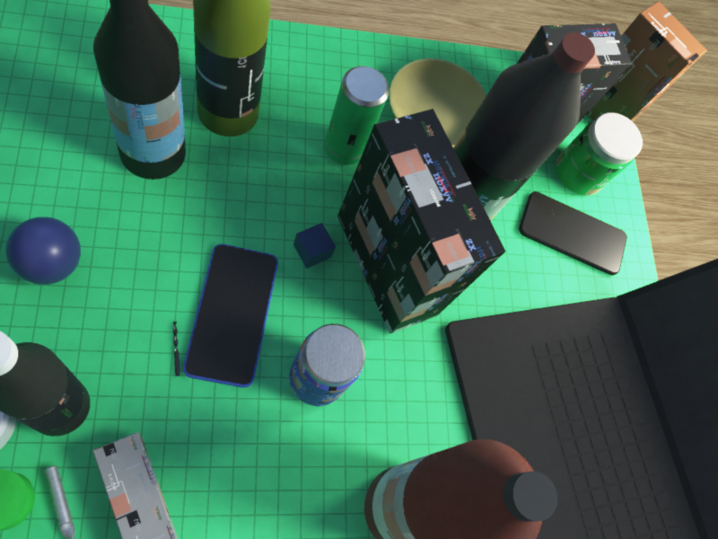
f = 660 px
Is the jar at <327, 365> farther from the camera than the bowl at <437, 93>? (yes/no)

No.

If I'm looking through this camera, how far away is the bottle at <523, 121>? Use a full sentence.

The distance from the camera to the bottle at <523, 121> comes out to 0.609 m.

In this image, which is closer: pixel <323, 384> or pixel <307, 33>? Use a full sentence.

Depth-wise, of pixel <323, 384> and pixel <307, 33>, the nearer is pixel <323, 384>.

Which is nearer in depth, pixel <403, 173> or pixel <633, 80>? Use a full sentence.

The nearer to the camera, of pixel <403, 173> and pixel <633, 80>, is pixel <403, 173>.

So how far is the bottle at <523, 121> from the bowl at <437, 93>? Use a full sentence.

Taking depth into account, the bottle at <523, 121> and the bowl at <437, 93> are 0.310 m apart.

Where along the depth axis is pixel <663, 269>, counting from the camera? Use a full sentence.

The distance between the lens and pixel <663, 269> is 1.859 m.

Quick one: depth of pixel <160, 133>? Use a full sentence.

From the lens, pixel <160, 133> is about 0.693 m away.

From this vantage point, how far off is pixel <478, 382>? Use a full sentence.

Measured from the camera, pixel <478, 382> is 0.756 m away.

